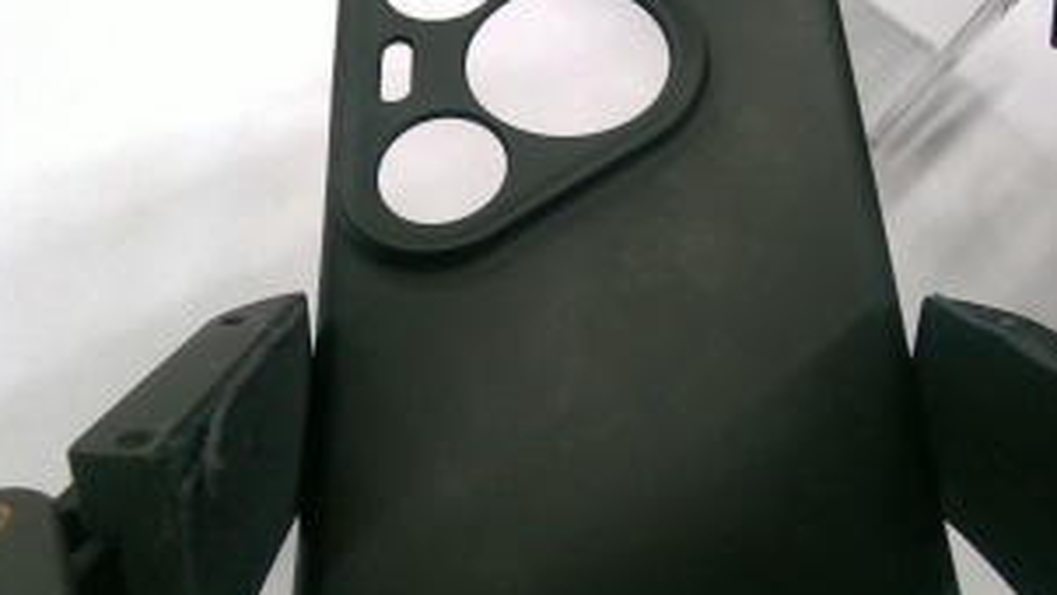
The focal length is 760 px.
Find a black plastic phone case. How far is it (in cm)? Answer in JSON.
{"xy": [628, 554], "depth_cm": 8.2}
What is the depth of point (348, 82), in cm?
9.8
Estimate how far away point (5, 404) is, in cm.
15.4
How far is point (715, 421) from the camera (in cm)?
8.5
